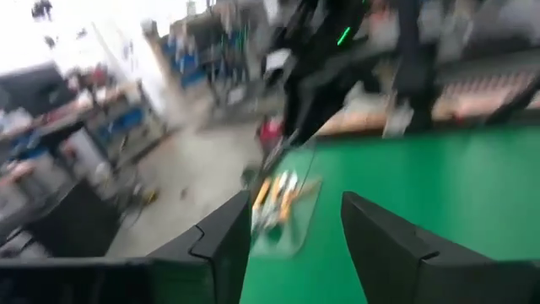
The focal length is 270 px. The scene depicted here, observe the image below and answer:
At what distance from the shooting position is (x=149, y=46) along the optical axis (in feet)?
14.33

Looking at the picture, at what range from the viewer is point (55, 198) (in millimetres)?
2053

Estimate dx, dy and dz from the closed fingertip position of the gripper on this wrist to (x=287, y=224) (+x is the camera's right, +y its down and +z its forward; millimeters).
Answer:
(19, 117, 424)

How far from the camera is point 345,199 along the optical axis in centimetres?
10.3

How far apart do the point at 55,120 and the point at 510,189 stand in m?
3.55

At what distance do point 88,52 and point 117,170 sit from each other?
190.8 cm

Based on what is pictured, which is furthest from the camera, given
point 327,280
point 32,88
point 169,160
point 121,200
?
point 169,160

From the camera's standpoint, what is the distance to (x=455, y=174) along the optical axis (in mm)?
498

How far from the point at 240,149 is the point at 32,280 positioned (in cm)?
311.8

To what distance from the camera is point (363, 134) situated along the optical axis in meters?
0.72

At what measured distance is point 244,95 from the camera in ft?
15.46

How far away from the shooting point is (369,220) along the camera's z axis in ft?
0.26

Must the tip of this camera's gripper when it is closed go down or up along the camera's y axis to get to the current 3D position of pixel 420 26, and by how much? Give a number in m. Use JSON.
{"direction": "up", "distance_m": 0.273}

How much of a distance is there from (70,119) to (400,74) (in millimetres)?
3248

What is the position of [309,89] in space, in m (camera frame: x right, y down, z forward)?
(0.040, -0.071, 0.299)

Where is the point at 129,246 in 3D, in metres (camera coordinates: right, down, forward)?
(-1.156, 0.740, 2.194)

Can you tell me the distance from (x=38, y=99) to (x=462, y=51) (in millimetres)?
3200

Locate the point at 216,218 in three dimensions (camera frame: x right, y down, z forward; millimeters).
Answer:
(-16, 19, 80)

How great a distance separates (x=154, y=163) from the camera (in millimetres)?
3664

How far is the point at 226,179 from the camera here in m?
2.63

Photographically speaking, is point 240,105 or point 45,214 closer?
point 45,214

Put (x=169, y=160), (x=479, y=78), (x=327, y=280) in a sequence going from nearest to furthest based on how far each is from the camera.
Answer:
(x=327, y=280), (x=479, y=78), (x=169, y=160)

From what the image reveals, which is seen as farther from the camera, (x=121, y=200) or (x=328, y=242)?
(x=121, y=200)

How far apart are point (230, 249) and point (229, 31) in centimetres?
472.0

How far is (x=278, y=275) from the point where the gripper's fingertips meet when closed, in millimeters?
371

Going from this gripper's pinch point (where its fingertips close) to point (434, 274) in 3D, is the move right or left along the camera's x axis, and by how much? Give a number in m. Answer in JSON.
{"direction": "right", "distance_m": 0.021}
